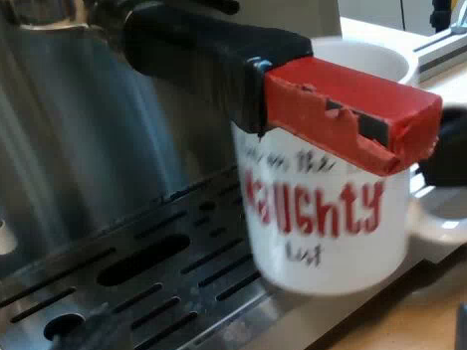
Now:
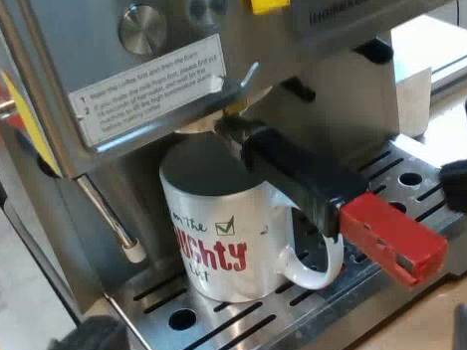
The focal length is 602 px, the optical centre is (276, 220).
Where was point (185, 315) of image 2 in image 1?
[66, 322]
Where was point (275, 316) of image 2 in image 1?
[196, 315]
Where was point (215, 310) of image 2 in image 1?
[113, 313]
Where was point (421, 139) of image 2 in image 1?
hidden
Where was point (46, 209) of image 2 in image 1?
out of view
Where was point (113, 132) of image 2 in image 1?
out of view
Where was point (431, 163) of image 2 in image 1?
hidden
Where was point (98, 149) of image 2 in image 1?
out of view
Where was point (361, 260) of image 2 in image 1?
hidden
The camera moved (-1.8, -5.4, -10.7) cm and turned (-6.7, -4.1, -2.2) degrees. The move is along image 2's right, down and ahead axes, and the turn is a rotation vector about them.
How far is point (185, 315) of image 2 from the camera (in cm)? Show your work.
In image 1: (66, 322)
Lens distortion: small
Without the rotation = (66, 322) rotated by (6.7, 4.1, 2.2) degrees = (113, 242)
Disparity in y = 242 − 315 = -73 px
Pixels from centre = 242 − 220 = 22 px
Depth = (focal length × move down − pixels from centre × move ahead) ÷ disparity = (602 × (-5.4) − 22 × (-10.7)) ÷ (-73) = (-3250.8 − (-235.4)) ÷ (-73) = -3015.4 ÷ (-73) = 41.3 cm
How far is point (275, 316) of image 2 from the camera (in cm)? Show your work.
In image 1: (196, 315)
Lens distortion: small
Without the rotation = (196, 315) rotated by (6.7, 4.1, 2.2) degrees = (238, 241)
Disparity in y = 241 − 316 = -75 px
Pixels from centre = 241 − 220 = 21 px
Depth = (focal length × move down − pixels from centre × move ahead) ÷ disparity = (602 × (-5.4) − 21 × (-10.7)) ÷ (-75) = (-3250.8 − (-224.7)) ÷ (-75) = -3026.1 ÷ (-75) = 40.3 cm
